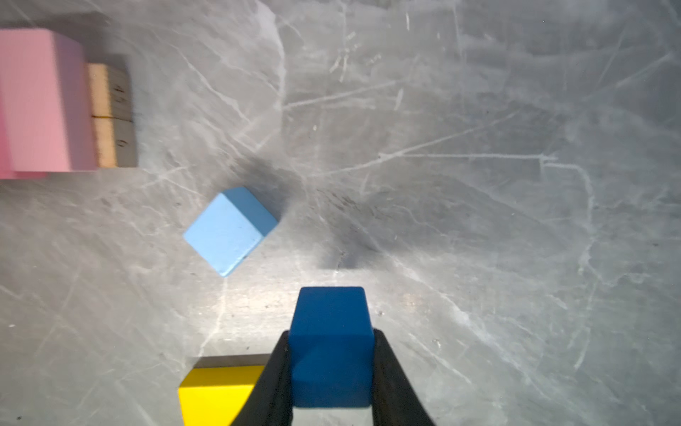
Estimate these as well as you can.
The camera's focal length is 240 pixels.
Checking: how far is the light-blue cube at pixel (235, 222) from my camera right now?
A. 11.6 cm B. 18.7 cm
A

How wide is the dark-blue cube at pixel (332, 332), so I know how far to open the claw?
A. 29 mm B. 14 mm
A

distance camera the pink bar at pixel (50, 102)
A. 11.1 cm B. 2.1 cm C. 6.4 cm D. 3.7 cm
A

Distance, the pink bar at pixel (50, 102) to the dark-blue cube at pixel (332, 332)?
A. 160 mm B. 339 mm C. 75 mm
A

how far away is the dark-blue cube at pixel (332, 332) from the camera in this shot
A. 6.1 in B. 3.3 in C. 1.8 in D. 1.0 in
B

